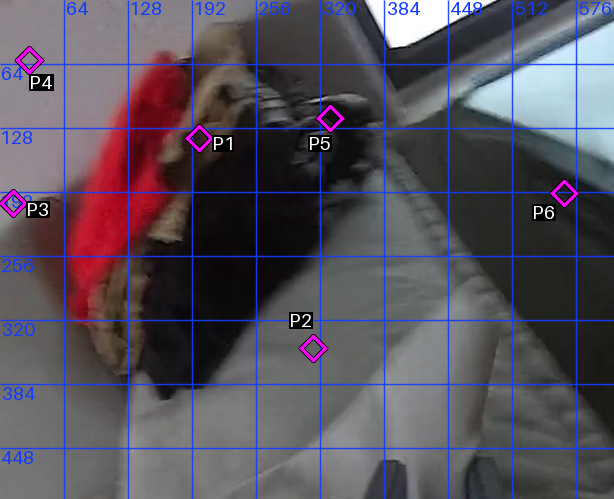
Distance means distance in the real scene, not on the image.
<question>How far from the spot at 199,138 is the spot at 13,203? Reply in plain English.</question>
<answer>Just about 13.9in.</answer>
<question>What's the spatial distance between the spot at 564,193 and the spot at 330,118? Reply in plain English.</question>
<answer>Roughly 7.8in.</answer>
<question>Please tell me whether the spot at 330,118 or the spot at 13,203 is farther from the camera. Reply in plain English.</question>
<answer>I think the spot at 13,203.</answer>
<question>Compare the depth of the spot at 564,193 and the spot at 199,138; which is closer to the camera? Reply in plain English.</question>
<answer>The spot at 199,138 is closer.</answer>
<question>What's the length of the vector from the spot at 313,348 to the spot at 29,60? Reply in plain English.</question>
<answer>Roughly 18.7in.</answer>
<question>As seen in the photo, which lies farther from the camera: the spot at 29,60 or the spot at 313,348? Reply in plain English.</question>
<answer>I think the spot at 29,60.</answer>
